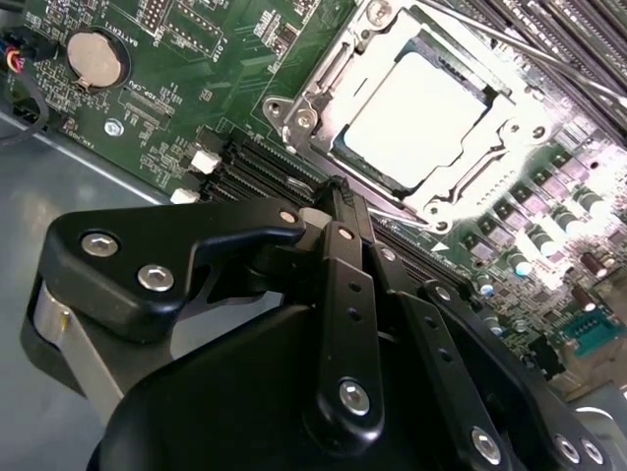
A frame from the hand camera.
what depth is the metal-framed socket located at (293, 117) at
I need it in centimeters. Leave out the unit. 15.8
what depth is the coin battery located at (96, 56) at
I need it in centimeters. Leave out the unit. 14.6
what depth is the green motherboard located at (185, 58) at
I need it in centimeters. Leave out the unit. 15.1
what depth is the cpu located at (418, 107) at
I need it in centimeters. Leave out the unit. 15.0
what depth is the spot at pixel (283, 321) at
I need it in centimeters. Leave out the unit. 8.4
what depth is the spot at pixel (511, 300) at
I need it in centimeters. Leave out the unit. 21.1
